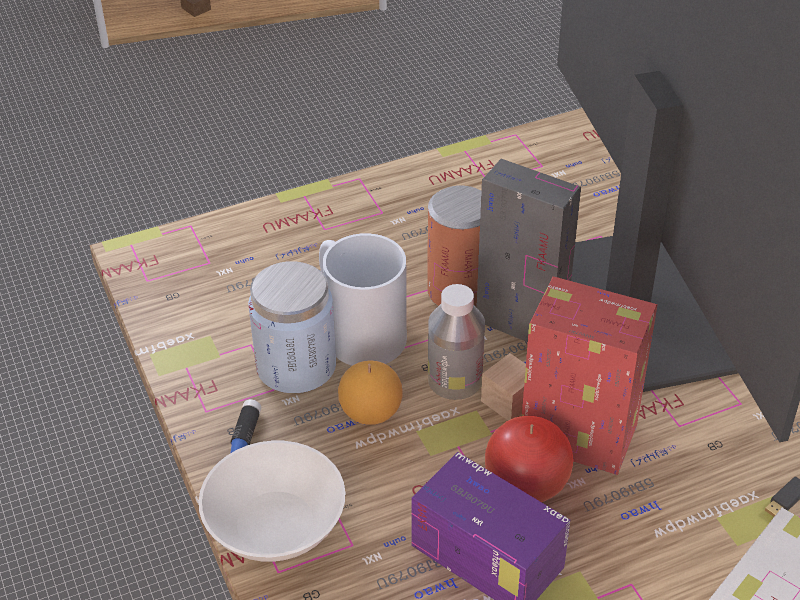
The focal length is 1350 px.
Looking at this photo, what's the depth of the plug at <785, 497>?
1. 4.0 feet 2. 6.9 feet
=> 1. 4.0 feet
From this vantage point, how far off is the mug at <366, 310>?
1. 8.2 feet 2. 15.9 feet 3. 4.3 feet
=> 3. 4.3 feet
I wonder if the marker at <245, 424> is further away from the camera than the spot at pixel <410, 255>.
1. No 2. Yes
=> 1. No
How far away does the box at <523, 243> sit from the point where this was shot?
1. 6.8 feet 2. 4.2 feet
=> 2. 4.2 feet
